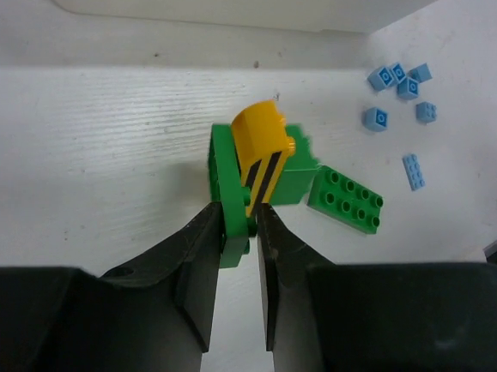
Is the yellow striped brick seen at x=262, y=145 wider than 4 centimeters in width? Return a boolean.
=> False
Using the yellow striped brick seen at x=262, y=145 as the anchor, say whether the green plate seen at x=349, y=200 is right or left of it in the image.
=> Right
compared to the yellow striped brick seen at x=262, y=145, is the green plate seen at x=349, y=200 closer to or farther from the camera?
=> Farther
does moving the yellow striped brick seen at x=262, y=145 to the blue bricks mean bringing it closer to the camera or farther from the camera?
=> Farther
